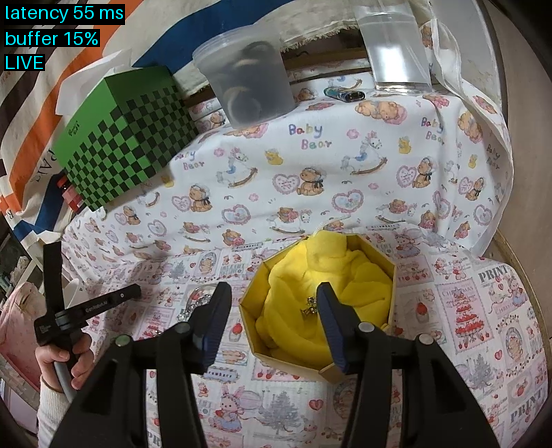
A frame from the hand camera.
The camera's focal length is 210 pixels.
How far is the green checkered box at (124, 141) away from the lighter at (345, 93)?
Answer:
~9.1 inches.
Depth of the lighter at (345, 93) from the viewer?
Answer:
~6.5 inches.
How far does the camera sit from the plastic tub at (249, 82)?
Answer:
~6.5 inches.
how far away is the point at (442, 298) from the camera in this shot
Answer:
~5.6 inches.
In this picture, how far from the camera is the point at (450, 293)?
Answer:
~5.6 inches.
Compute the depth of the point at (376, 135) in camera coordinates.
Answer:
~6.4 inches.
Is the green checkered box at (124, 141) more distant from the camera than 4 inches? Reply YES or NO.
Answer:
YES.
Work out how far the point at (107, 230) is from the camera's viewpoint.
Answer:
~11.8 inches.
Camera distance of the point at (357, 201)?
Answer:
~8.8 inches.
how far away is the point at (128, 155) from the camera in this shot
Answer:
~7.0 inches.
